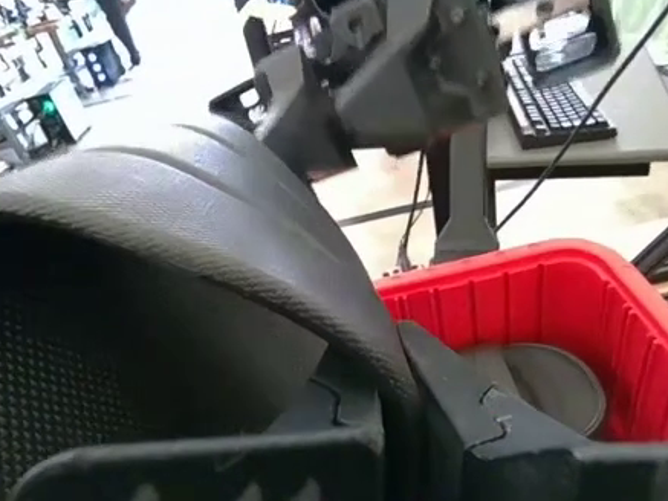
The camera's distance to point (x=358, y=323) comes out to 7.7 cm.
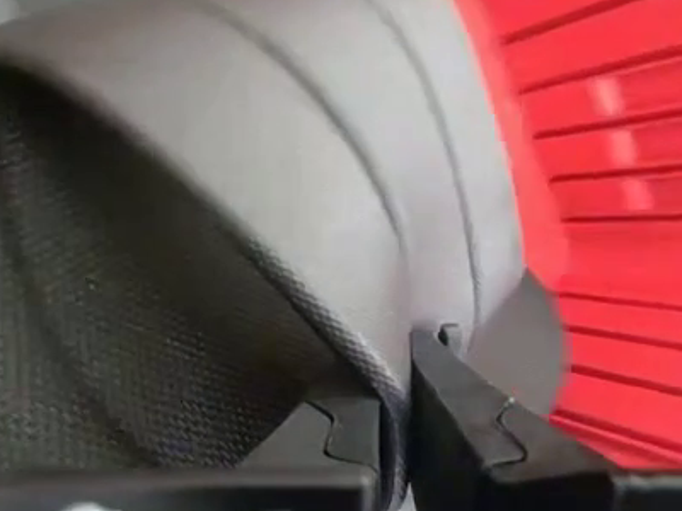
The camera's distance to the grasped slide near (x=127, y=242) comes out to 11.6 cm.
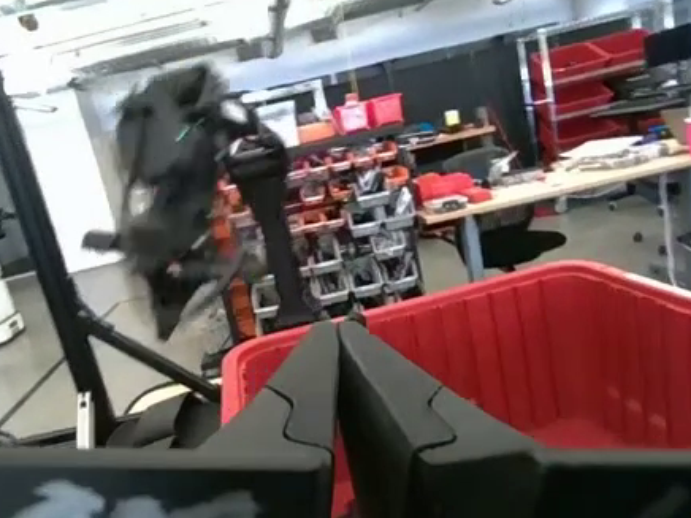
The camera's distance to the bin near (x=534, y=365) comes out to 61.8 cm.
